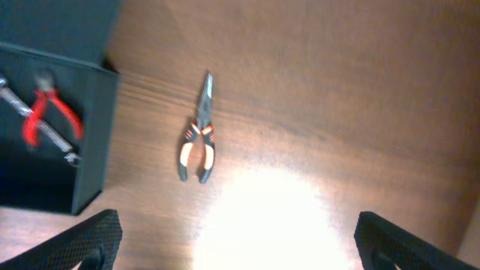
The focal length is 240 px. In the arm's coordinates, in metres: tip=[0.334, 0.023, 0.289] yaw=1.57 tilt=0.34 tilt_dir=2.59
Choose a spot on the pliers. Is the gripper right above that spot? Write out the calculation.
Pliers: pixel (202, 127)
Going straight down, the gripper lands at: (205, 130)
Offset right in the picture ≈ -0.003 m
Offset up in the picture ≈ 0.005 m
Picture right, in the arm's axes = (cos(yaw), sin(yaw)) = (cos(1.57), sin(1.57)) = (0.001, 1.000)
Picture up, in the arm's axes = (-sin(yaw), cos(yaw)) = (-1.000, 0.001)
Move = offset right × picture right + offset up × picture up = -0.003 × (0.001, 1.000) + 0.005 × (-1.000, 0.001) = (-0.005, -0.003) m
Goal = tip + move = (0.334, 0.023) + (-0.005, -0.003) = (0.329, 0.020) m
Distance to move = √((-0.005)² + (-0.003)²) = 0.006 m
Lined up (within 0.02 m)? 0.006 < 0.02, so yes
